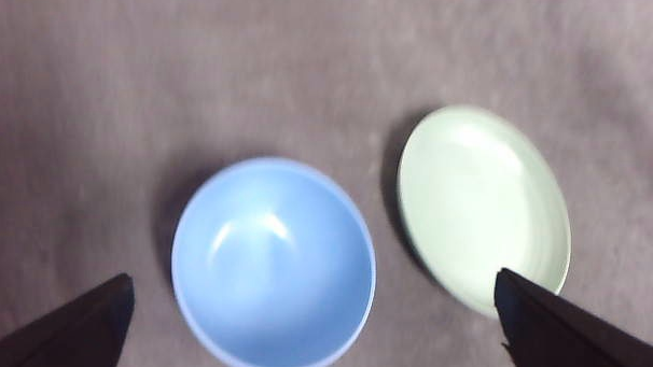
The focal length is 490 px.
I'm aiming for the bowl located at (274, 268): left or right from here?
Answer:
left
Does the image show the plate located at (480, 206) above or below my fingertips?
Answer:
Above
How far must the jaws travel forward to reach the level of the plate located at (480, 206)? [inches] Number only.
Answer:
12.6
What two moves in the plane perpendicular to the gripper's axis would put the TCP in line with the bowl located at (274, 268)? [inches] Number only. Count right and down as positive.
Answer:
(-1.3, 5.0)
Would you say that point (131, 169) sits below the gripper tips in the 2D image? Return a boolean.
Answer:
False
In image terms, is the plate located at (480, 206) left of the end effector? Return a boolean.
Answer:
False
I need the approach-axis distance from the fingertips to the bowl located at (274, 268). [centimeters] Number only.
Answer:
20.8
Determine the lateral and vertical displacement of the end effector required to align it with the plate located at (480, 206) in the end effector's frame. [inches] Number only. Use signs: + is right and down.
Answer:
(6.1, 5.0)
